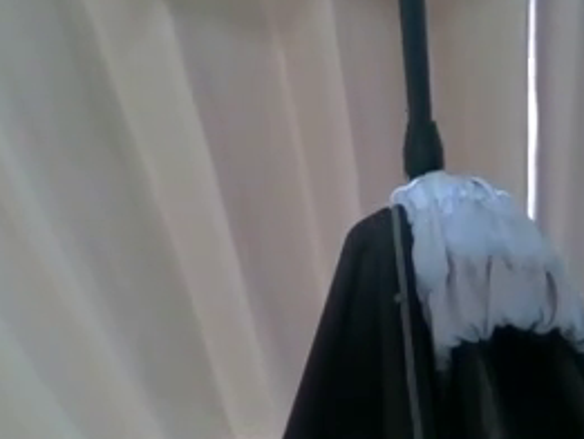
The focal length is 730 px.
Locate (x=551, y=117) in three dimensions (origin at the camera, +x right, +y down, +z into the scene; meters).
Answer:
(0.301, -0.118, 0.828)

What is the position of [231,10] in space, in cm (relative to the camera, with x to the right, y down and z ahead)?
(-6.2, -22.6, 81.8)

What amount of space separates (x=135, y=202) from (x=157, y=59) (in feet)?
0.736

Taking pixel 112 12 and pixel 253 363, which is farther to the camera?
pixel 253 363

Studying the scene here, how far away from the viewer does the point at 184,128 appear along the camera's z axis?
89.7 centimetres

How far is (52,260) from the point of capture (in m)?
1.046

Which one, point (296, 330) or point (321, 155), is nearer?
point (321, 155)

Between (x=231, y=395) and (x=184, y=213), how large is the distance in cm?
38.8

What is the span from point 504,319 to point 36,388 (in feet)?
4.075

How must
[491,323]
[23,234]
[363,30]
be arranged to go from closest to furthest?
[491,323] < [363,30] < [23,234]

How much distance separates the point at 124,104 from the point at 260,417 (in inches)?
23.37

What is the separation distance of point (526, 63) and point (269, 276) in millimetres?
448

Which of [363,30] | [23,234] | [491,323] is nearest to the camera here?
[491,323]

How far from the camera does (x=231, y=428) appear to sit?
51.14 inches

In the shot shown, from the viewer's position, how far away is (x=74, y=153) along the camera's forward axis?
949mm

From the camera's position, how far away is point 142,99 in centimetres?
89.5

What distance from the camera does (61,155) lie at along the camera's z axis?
950 millimetres

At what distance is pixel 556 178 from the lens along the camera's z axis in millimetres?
879

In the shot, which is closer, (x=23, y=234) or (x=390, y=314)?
(x=390, y=314)

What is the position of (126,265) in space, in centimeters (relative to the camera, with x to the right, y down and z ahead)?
(-22.9, 6.6, 105.4)

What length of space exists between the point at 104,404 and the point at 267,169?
21.90 inches

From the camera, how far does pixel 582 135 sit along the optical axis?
0.849 metres

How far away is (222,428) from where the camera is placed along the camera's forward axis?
1.291 meters
